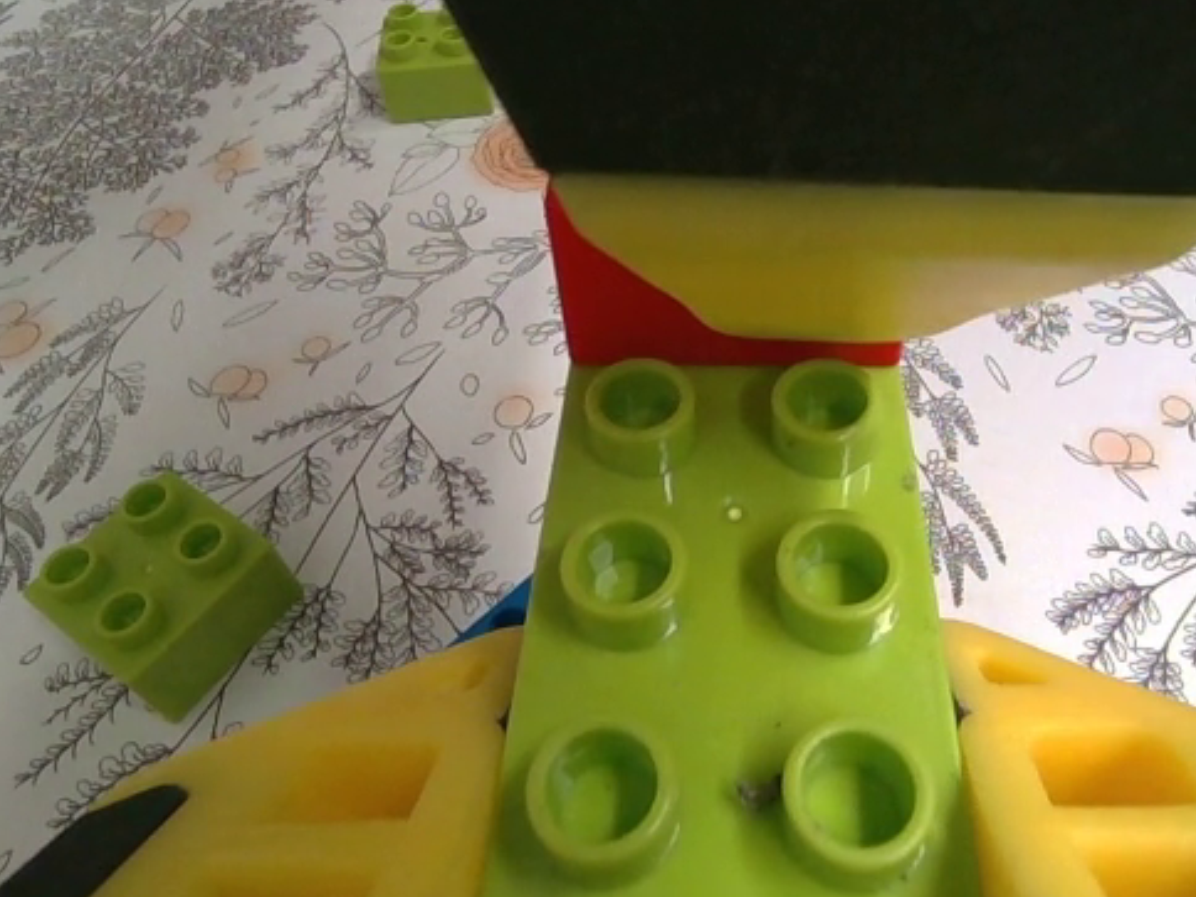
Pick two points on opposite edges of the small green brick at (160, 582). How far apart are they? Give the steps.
Real span ≈ 3.6 cm
Opposite edges: (99, 524), (240, 659)
Span in the image = √((240 − 99)² + (659 − 524)²) = 195 px
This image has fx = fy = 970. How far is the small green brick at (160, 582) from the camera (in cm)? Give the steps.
Distance from the camera = focal length × real span ÷ span in the image = 970 × 3.6 ÷ 195 = 17.9 cm
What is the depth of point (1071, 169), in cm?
4.7
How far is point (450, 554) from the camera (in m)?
0.196
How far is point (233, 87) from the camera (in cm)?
30.9
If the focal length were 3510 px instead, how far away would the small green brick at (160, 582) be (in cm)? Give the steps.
Distance from the camera = focal length × real span ÷ span in the image = 3510 × 3.6 ÷ 195 = 64.8 cm
